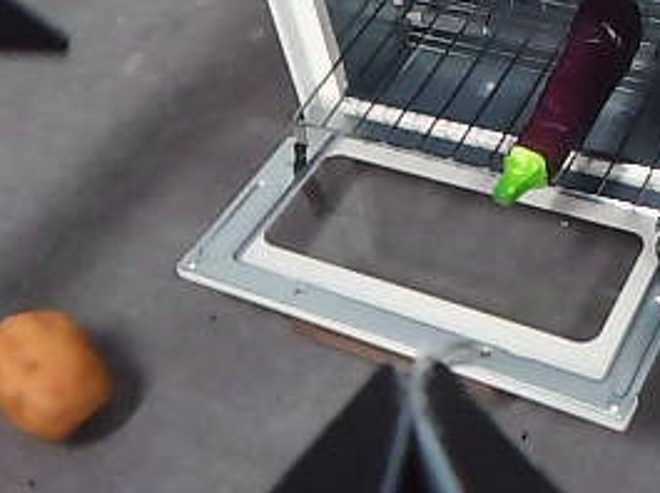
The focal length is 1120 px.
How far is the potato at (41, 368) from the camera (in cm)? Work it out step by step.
True size ≈ 7.6 cm
Edges: (8, 319), (78, 424)
Apparent size = sqrt((78 - 8)^2 + (424 - 319)^2) = 126 px
Depth = focal length * true size / apparent size = 1120 * 7.6 / 126 = 67.6 cm
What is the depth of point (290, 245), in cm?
74.0
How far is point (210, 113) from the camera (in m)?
0.844
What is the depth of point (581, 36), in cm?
66.1
